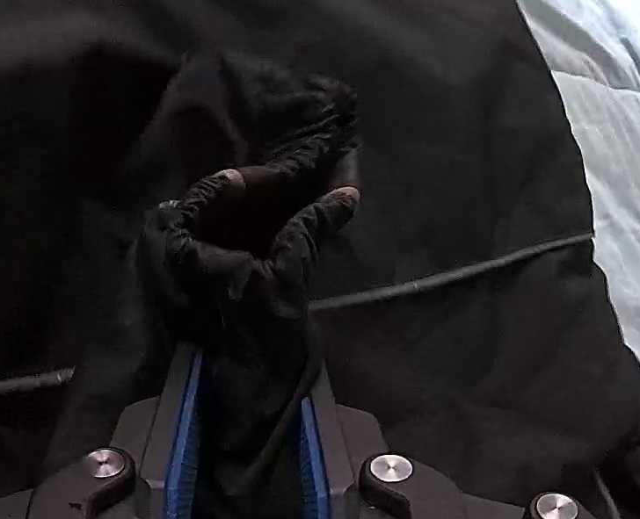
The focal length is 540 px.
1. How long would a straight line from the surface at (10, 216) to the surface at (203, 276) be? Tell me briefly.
2.4 inches
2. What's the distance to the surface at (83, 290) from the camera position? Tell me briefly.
Around 5.2 inches.
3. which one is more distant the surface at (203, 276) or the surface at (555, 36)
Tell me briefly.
The surface at (555, 36) is the farther one.
